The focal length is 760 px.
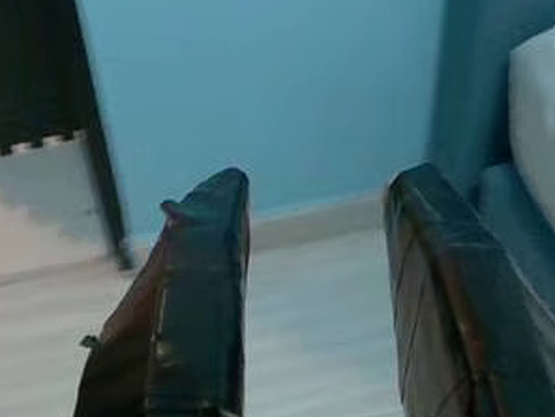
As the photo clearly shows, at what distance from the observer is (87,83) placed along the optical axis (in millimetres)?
854

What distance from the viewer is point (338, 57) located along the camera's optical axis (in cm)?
87.2

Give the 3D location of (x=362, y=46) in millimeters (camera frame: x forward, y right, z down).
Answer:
(867, 98, -186)

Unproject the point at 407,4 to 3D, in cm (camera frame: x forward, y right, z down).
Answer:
(83.4, 14.6, -22.6)

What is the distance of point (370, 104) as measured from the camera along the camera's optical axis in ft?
3.066

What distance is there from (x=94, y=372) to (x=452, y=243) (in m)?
0.039

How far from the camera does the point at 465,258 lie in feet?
0.262

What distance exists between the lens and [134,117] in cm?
89.5

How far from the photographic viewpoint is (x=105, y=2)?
0.773 meters

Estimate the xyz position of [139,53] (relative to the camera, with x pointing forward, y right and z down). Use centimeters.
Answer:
(82.6, -15.3, -17.1)

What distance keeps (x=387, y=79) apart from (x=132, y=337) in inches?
34.04

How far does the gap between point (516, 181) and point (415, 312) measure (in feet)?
2.489

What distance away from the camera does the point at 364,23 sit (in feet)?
2.766

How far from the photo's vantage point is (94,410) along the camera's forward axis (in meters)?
0.069

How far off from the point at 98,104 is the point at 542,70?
48.7 centimetres

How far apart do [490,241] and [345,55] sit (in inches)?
31.85

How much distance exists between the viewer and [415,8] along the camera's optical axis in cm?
84.0

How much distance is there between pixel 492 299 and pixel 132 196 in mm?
936
